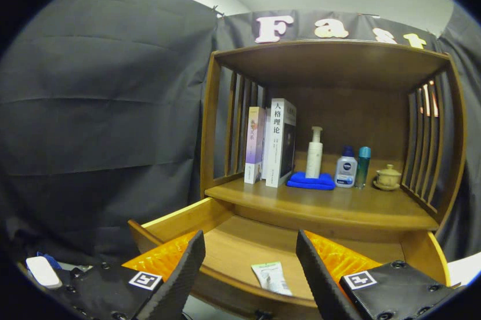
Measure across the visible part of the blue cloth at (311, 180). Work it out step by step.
Actual span ≈ 12.6 cm
Opposite edges: (289, 179), (334, 182)
Span in pixels = √((334 − 289)² + (182 − 179)²) = 45 px
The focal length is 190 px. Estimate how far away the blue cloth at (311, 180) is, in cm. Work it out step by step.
Depth = focal length × actual span ÷ span in pixels = 190 × 12.6 ÷ 45 = 53.2 cm
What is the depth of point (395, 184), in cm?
46.1
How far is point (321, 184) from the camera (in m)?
0.494
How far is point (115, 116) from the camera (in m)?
0.658
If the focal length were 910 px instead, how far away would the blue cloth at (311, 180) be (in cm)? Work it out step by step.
Depth = focal length × actual span ÷ span in pixels = 910 × 12.6 ÷ 45 = 254.8 cm
